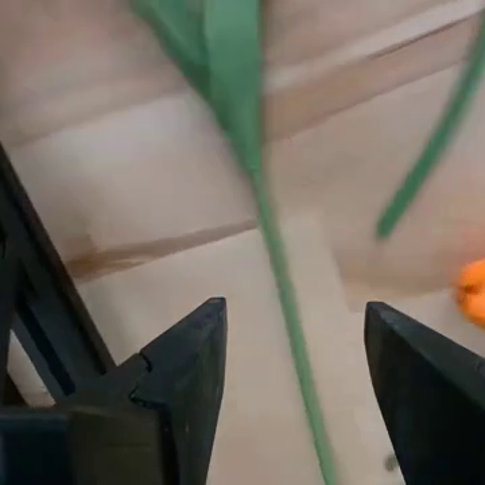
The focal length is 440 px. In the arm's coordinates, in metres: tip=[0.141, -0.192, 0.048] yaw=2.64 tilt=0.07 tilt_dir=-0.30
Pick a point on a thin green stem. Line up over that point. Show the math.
Thin green stem: at (286, 303)
Where the gripper would land: (299, 244)
Gap right in the image ≈ -0.005 m
Gap up in the image ≈ -0.024 m
Image right, in the arm's axes = (cos(yaw), sin(yaw)) = (cos(2.64), sin(2.64)) = (-0.877, 0.481)
Image up, in the arm's axes = (-sin(yaw), cos(yaw)) = (-0.481, -0.877)
Move = gap right * image right + gap up * image up = -0.005 * (-0.877, 0.481) + (-0.024) * (-0.481, -0.877) = (0.016, 0.019) m
Goal = tip + move = (0.141, -0.192) + (0.016, 0.019) = (0.157, -0.173) m
Distance to move = sqrt(0.016^2 + 0.019^2) = 0.025 m
Already lined up (within 0.02 m)? 0.025 >= 0.02, so no
